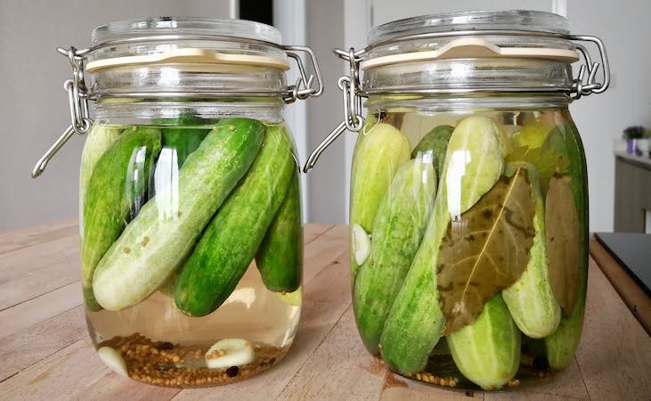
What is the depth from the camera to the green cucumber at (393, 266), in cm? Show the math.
Edges: (423, 158), (362, 340)
Real size across the view ≈ 13.5 cm
Apparent size = √((423 - 362)² + (340 - 158)²) = 192 px
Focal length ≈ 660 px
Distance from the camera = focal length · real size / apparent size = 660 · 13.5 / 192 = 46.4 cm
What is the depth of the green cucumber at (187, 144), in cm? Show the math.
Edges: (165, 146), (204, 119)
Real size across the view ≈ 3.4 cm
Apparent size = √((204 - 165)² + (146 - 119)²) = 47 px
Distance from the camera = focal length · real size / apparent size = 660 · 3.4 / 47 = 47.7 cm
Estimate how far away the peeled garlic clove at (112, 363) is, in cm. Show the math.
Edges: (98, 349), (128, 376)
Real size across the view ≈ 3.1 cm
Apparent size = √((128 - 98)² + (376 - 349)²) = 40 px
Distance from the camera = focal length · real size / apparent size = 660 · 3.1 / 40 = 51.1 cm
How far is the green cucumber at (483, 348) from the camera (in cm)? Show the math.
Edges: (474, 321), (509, 383)
Real size across the view ≈ 4.8 cm
Apparent size = √((509 - 474)² + (383 - 321)²) = 71 px
Distance from the camera = focal length · real size / apparent size = 660 · 4.8 / 71 = 44.6 cm
